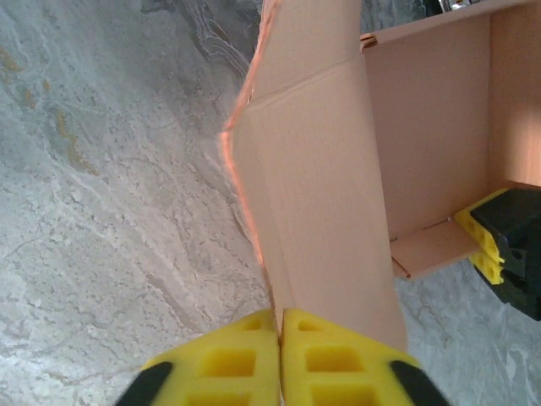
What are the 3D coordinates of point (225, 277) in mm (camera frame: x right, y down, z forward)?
(-30, 44, 198)

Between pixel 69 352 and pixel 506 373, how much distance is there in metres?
0.43

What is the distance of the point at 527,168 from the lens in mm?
213

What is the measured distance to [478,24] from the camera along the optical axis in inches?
7.92

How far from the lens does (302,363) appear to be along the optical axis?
6.3 cm

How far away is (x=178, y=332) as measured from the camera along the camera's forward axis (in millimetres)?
185

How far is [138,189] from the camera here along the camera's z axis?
0.569ft

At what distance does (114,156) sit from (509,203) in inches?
9.42

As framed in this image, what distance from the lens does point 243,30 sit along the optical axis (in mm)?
202

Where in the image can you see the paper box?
[321, 186]

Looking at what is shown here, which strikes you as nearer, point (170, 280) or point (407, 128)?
point (170, 280)

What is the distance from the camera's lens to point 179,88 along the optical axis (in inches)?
7.22

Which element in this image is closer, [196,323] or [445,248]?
[196,323]

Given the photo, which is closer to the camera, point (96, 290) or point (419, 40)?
point (96, 290)

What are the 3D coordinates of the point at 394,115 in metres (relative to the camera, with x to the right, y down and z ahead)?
(0.078, -0.057, 0.215)

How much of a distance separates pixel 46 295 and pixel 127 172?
0.07 m

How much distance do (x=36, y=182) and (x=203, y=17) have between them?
0.12 metres

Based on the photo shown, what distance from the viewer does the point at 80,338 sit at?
161 millimetres
